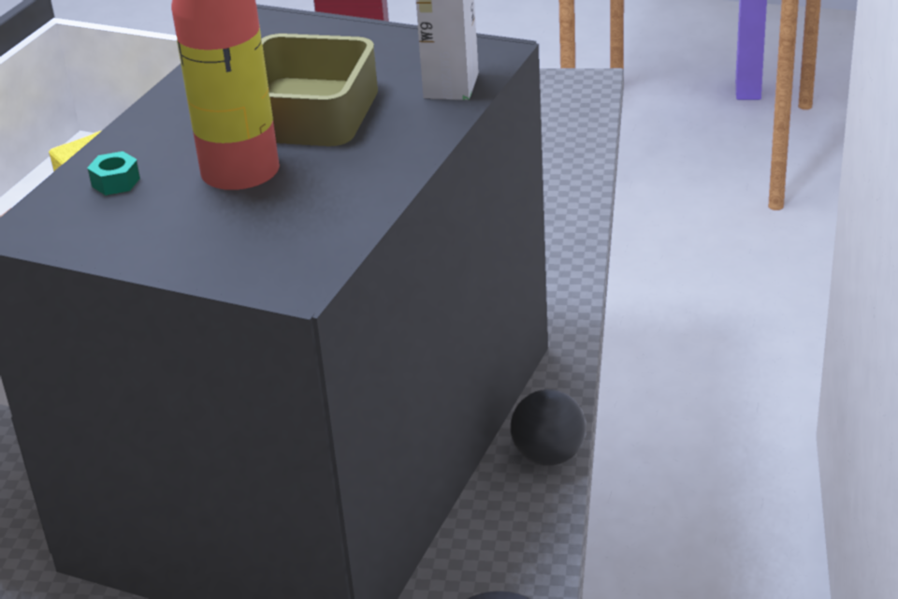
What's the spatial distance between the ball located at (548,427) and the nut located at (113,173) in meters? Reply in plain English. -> Straight line: 0.4 metres.
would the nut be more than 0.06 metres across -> no
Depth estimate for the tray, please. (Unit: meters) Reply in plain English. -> The depth is 1.3 metres.
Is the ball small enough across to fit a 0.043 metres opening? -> no
